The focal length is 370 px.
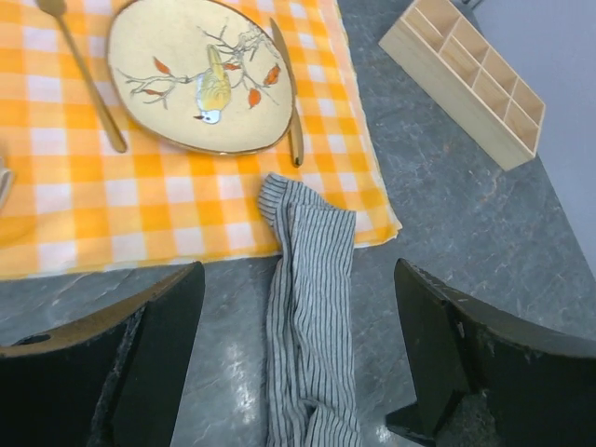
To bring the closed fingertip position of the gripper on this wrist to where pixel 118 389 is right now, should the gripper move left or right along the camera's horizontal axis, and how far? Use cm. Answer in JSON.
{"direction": "left", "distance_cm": 3.9}

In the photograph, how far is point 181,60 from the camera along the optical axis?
0.384 metres

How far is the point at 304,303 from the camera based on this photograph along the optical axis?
1.145 feet

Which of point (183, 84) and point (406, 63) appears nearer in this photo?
point (183, 84)

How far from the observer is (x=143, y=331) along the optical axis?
92mm

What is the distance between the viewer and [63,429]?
6.5cm

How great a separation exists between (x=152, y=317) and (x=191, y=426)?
246 mm

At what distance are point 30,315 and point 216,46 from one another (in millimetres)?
324

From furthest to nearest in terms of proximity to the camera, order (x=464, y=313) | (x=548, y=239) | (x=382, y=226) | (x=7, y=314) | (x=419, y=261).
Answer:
1. (x=548, y=239)
2. (x=419, y=261)
3. (x=382, y=226)
4. (x=7, y=314)
5. (x=464, y=313)

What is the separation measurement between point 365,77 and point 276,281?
34.6 centimetres

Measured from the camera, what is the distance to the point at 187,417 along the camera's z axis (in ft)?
0.967

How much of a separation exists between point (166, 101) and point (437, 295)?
0.342m

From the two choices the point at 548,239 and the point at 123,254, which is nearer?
the point at 123,254

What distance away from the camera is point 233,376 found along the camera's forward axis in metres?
0.321

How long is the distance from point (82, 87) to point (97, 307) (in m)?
0.204

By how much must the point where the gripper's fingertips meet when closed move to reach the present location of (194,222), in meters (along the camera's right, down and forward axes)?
(-0.101, -0.022, 0.193)

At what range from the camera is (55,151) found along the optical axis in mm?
308

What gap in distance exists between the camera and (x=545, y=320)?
1.790ft

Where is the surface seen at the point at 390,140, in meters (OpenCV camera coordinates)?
(0.123, -0.120, 0.515)

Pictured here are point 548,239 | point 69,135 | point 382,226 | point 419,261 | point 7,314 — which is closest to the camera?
point 7,314

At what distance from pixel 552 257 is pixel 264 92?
54.7 cm

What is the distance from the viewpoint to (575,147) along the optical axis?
675mm

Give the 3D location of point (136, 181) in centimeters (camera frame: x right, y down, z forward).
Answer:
(-15.2, -4.0, 33.0)

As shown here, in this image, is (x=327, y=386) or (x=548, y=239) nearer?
(x=327, y=386)

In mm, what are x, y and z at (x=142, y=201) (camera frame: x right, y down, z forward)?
(-144, -21, 327)

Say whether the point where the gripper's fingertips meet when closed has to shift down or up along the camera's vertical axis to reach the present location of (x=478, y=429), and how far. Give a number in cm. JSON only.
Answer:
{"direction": "down", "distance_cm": 2.7}

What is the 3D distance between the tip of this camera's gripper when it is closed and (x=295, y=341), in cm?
22.3
